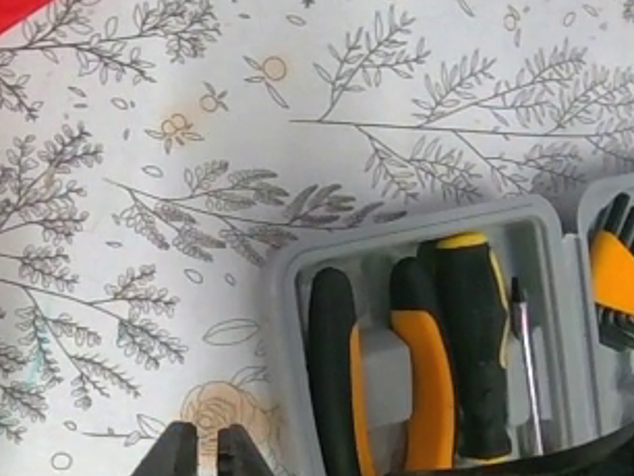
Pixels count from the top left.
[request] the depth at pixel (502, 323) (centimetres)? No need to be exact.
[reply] Somewhere near 30 cm.
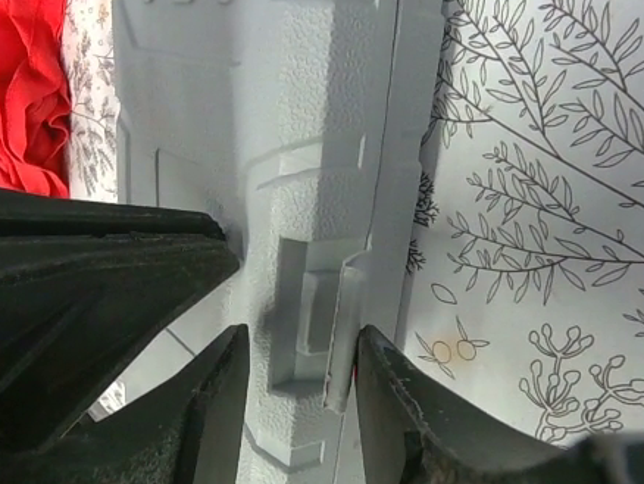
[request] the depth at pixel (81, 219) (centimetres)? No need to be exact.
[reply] Somewhere near 14 cm.
